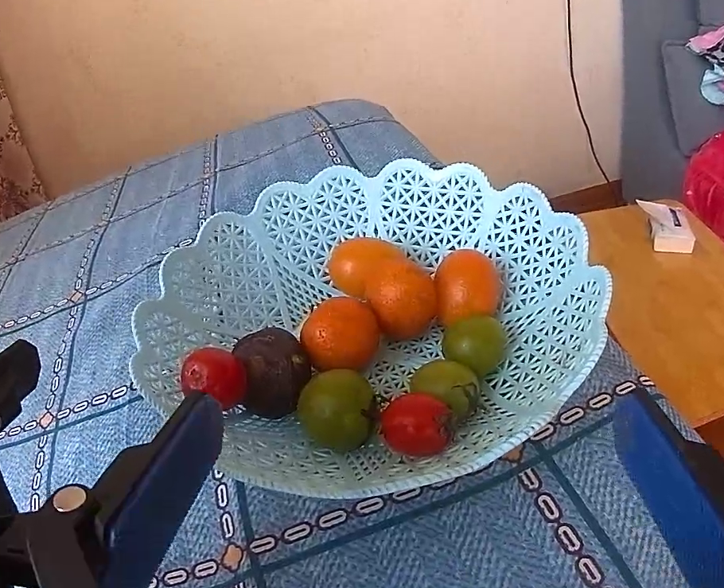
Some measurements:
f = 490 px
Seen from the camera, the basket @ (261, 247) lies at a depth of 28.7 centimetres.
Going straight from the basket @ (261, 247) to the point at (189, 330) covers 7.4 centimetres.
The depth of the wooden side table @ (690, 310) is 74.1 centimetres.
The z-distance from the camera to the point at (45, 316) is 35.5 centimetres.
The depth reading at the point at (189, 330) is 23.6 centimetres.
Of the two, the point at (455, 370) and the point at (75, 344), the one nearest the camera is the point at (455, 370).
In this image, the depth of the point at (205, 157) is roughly 52.0 centimetres.
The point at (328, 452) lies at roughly 20.0 centimetres from the camera.
